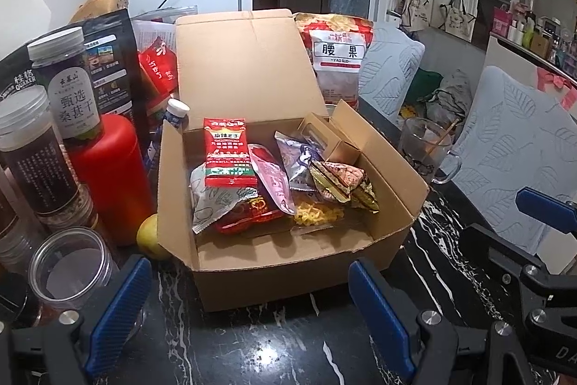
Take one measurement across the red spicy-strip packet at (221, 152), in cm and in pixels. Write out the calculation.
Physical span ≈ 5.2 cm
Opposite edges: (206, 153), (248, 152)
Apparent span = √((248 − 206)² + (153 − 152)²) = 42 px
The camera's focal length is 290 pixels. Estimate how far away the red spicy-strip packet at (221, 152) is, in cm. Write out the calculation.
Depth = focal length × physical span / apparent span = 290 × 5.2 / 42 = 35.9 cm
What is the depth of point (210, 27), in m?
0.466
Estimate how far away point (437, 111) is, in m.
1.708
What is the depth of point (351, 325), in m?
0.268
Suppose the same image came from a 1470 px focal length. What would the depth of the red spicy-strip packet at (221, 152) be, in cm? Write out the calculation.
Depth = focal length × physical span / apparent span = 1470 × 5.2 / 42 = 182.0 cm
